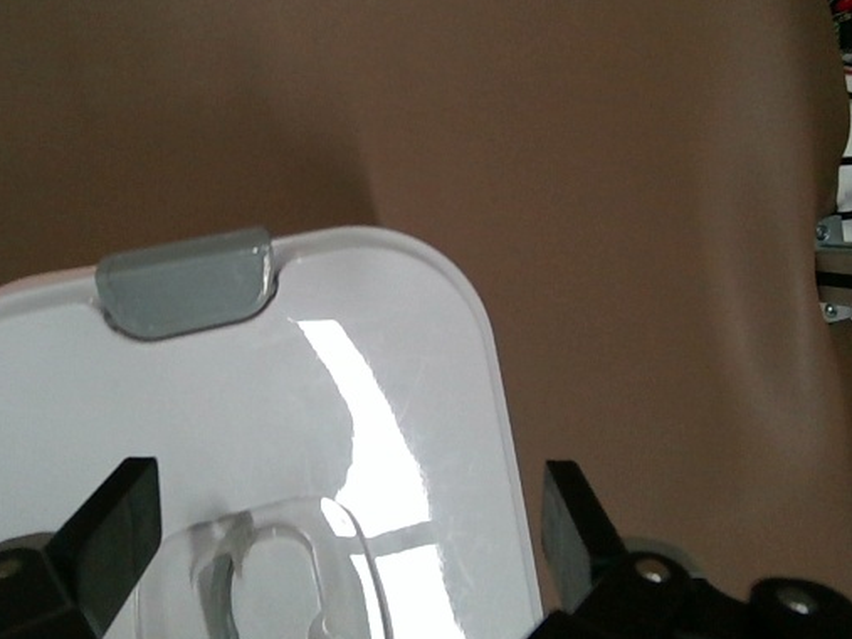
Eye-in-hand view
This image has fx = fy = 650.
Query: Is the arm lined up on the handle at 271,579, give or take 2 inches? Answer yes or no.
Result: no
Query: Say how the jaws should travel, in their own frame, to arrive at the lid at 52,396. Use inches.
Result: left 4.5 inches; up 0.1 inches; forward 3.0 inches
Query: The handle at 271,579: how far in front of the fingers, along the direction the hand points, in inches?
Result: 3.4 inches
